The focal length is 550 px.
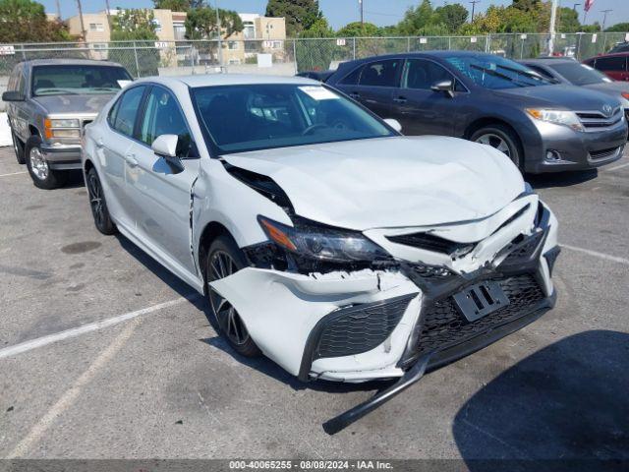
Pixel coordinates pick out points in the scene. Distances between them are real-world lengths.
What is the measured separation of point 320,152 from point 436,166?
72 cm

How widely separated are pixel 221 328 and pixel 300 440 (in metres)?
1.03

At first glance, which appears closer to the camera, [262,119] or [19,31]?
[262,119]

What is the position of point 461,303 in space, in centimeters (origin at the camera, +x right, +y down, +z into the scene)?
(71, 33, 268)

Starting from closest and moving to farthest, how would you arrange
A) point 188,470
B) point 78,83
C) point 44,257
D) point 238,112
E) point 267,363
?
1. point 188,470
2. point 267,363
3. point 238,112
4. point 44,257
5. point 78,83

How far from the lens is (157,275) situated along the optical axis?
15.5ft

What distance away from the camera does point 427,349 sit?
104 inches

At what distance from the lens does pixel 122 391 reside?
3092 mm

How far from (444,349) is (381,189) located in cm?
85

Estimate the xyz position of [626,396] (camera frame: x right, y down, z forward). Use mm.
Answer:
(1618, 833, 2863)

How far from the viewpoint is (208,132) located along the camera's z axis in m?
3.62

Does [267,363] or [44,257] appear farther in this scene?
[44,257]

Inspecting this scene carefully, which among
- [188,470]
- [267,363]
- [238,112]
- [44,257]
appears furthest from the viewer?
[44,257]

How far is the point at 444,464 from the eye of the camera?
2463 millimetres

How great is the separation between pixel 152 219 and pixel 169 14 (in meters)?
80.8

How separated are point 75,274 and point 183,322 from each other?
1.52m

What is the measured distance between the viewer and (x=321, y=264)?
2.57 metres

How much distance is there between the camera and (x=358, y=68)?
8969mm

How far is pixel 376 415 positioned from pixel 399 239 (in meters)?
0.93

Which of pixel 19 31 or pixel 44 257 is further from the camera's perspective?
pixel 19 31

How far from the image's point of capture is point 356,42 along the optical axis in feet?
82.9

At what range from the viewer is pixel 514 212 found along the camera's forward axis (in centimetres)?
292

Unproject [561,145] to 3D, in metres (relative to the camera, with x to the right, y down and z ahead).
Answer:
(2.94, -1.08, 6.58)
